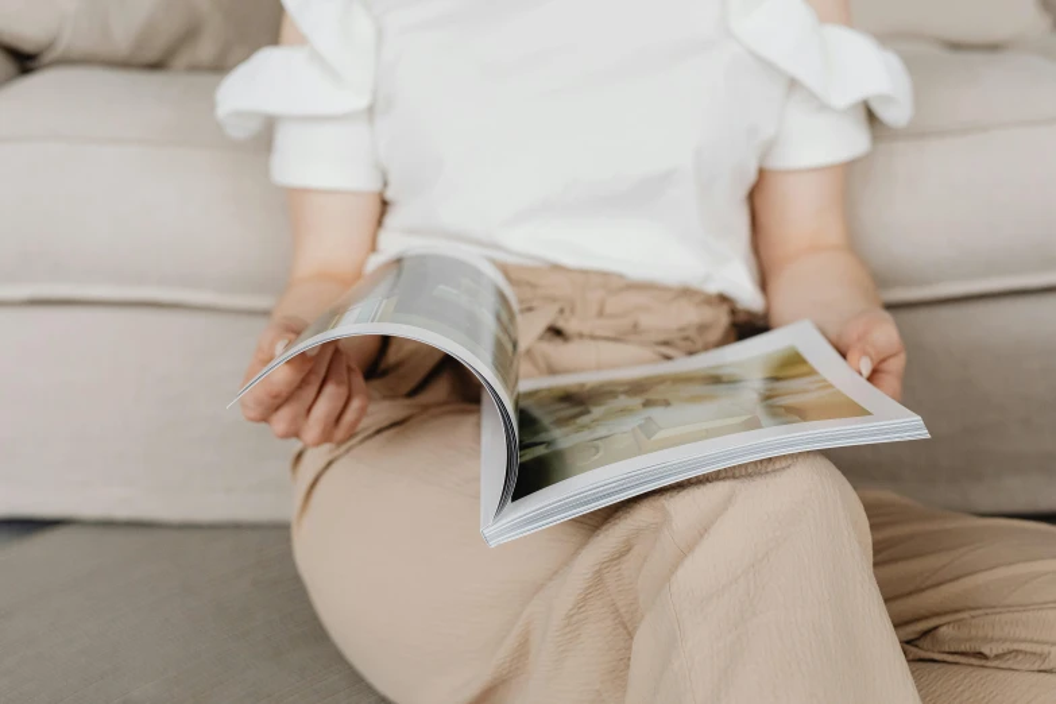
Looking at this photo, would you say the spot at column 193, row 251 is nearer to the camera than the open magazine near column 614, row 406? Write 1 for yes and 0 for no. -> 0
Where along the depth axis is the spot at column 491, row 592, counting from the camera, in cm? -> 79.6
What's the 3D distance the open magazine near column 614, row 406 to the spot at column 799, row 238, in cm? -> 26.6
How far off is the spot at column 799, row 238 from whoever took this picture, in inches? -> 40.8
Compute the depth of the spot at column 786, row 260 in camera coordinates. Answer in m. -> 1.038
